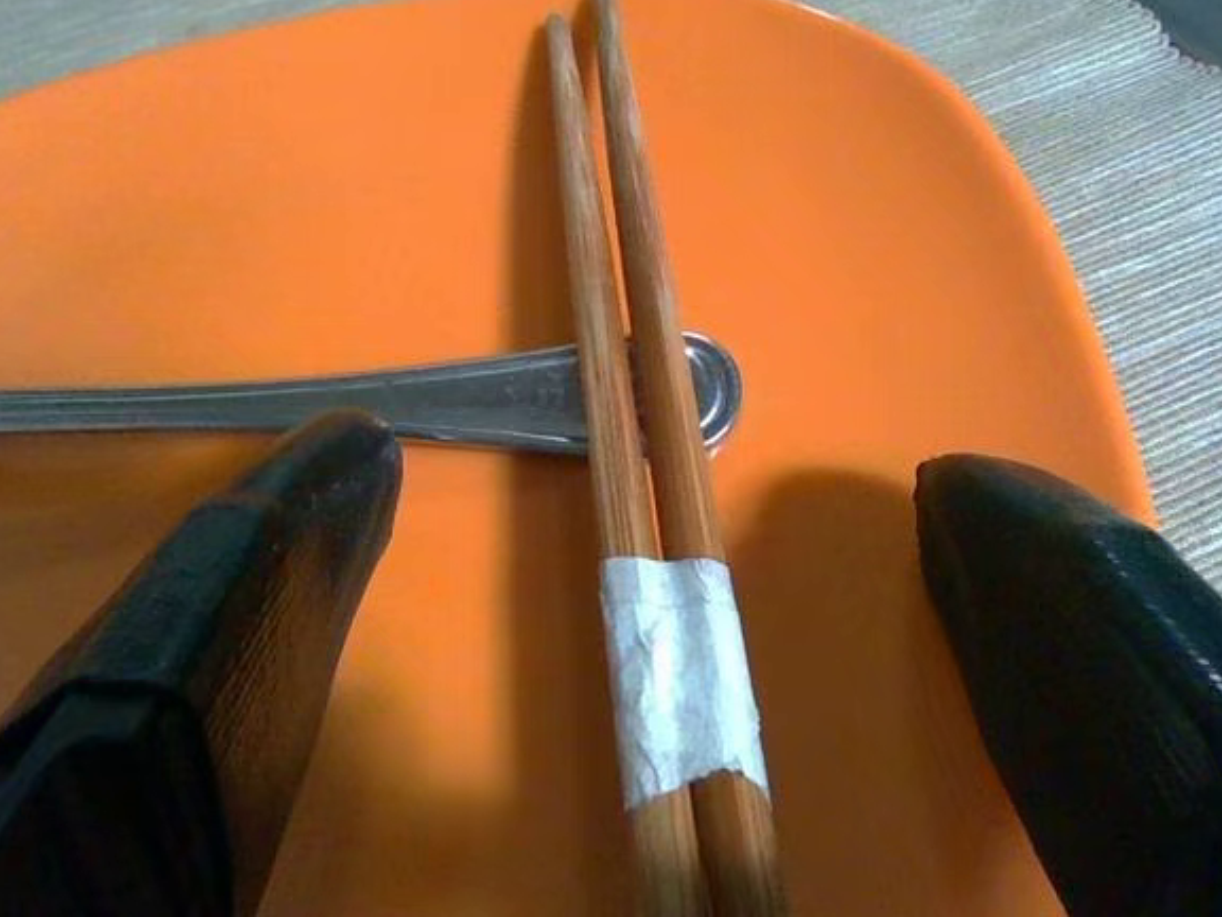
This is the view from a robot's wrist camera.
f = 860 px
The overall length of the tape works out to 2 cm.
